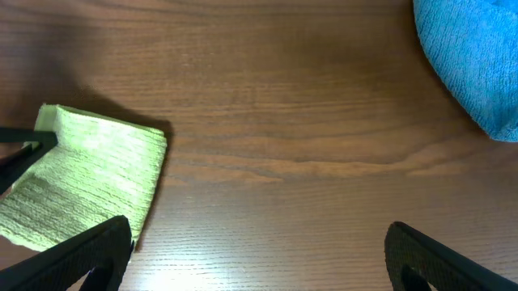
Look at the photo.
the green cloth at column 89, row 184 left/right of gripper: left
axial distance tip to the green cloth (centimetres): 15.9
